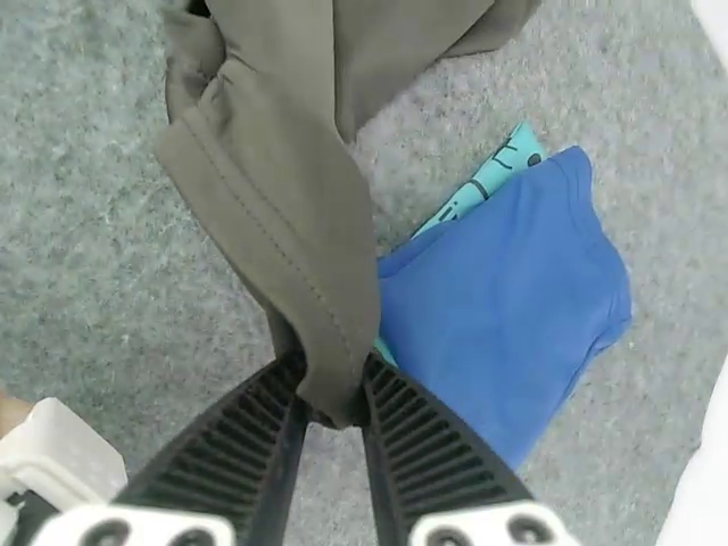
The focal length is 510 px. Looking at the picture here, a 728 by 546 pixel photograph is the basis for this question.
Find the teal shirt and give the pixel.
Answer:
(488,175)

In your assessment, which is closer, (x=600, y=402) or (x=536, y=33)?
(x=536, y=33)

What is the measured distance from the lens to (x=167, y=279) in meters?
0.240

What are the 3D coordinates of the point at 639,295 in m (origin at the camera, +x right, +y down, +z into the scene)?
(0.221, 0.018, 0.430)

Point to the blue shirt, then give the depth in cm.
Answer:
(501,319), 29.4 cm

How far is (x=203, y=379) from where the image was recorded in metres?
0.251

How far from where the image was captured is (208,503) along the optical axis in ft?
0.266

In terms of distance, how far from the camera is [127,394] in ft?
0.769

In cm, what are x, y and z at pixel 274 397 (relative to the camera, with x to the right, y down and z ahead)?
(-2.2, 2.7, 11.2)

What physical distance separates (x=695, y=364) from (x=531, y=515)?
492 millimetres

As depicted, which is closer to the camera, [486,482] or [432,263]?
[486,482]

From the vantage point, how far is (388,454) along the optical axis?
0.313ft

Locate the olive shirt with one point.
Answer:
(306, 149)

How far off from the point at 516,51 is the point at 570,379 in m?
0.218

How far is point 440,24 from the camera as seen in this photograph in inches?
10.69

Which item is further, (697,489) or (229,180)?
(697,489)

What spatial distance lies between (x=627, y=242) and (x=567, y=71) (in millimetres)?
146

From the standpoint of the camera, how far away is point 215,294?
0.827ft

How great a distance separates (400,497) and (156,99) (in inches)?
8.48

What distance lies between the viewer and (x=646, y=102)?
42.0 centimetres
